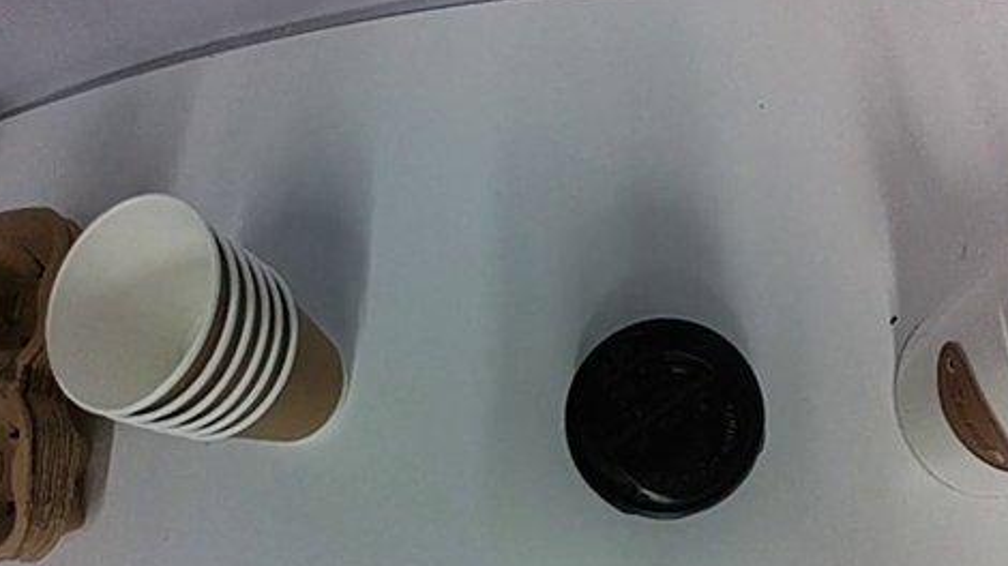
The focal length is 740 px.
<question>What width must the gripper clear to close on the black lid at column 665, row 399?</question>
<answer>8.6 cm.</answer>
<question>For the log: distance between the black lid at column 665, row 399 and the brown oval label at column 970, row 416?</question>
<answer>13.1 cm.</answer>
